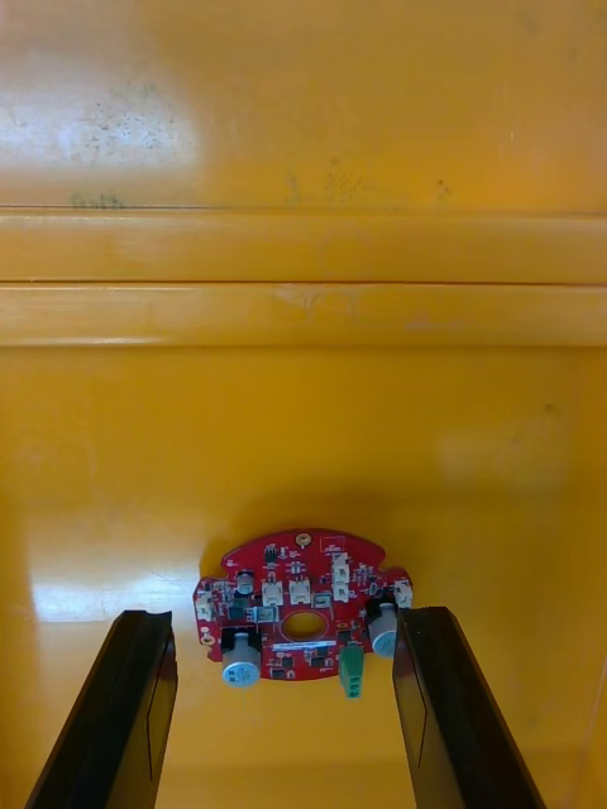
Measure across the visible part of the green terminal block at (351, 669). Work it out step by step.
Actual size ≈ 2.2 cm
Edges: (351, 645), (351, 697)
Apparent size = 697 - 645 = 52 px
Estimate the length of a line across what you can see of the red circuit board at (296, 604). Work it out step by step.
Actual size ≈ 8.9 cm
Edges: (196, 616), (411, 592)
Apparent size = √((411 - 196)² + (616 - 592)²) = 216 px
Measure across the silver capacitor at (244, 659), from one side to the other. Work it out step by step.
Actual size ≈ 1.5 cm
Edges: (223, 659), (259, 659)
Apparent size = 259 - 223 = 36 px
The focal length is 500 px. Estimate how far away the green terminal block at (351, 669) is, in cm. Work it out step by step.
Depth = focal length × actual size / apparent size = 500 × 2.2 / 52 = 21.2 cm
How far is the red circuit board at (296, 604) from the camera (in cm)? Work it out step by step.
Depth = focal length × actual size / apparent size = 500 × 8.9 / 216 = 20.6 cm
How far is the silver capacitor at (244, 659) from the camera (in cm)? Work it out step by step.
Depth = focal length × actual size / apparent size = 500 × 1.5 / 36 = 20.8 cm
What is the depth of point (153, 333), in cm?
12.0
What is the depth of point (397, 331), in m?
0.121
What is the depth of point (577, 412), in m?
0.201
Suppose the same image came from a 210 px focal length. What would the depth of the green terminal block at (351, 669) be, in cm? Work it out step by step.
Depth = focal length × actual size / apparent size = 210 × 2.2 / 52 = 8.9 cm
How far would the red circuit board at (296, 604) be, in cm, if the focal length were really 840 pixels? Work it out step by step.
Depth = focal length × actual size / apparent size = 840 × 8.9 / 216 = 34.6 cm
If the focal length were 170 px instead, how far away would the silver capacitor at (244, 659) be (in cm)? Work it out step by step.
Depth = focal length × actual size / apparent size = 170 × 1.5 / 36 = 7.1 cm
